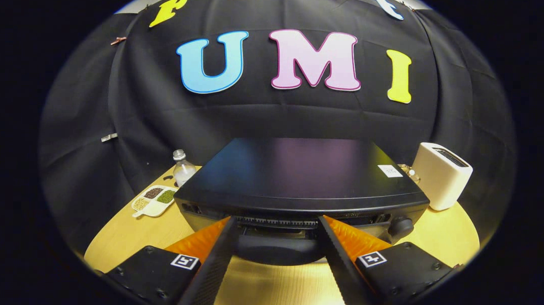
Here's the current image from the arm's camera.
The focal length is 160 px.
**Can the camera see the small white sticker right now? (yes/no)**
Yes

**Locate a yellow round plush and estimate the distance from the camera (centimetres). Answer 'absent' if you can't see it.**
absent

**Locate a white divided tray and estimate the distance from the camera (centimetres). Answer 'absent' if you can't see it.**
(154, 201), 39 centimetres

